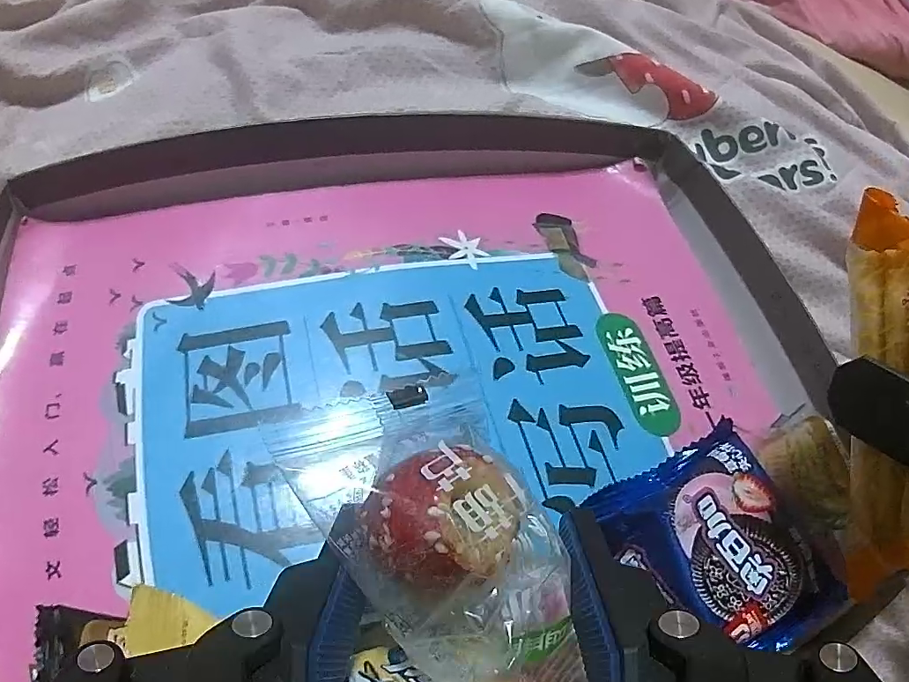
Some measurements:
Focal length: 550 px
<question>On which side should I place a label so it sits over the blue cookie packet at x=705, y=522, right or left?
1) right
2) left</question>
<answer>1</answer>
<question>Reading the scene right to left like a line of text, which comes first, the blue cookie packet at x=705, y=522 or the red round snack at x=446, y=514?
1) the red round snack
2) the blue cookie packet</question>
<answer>2</answer>
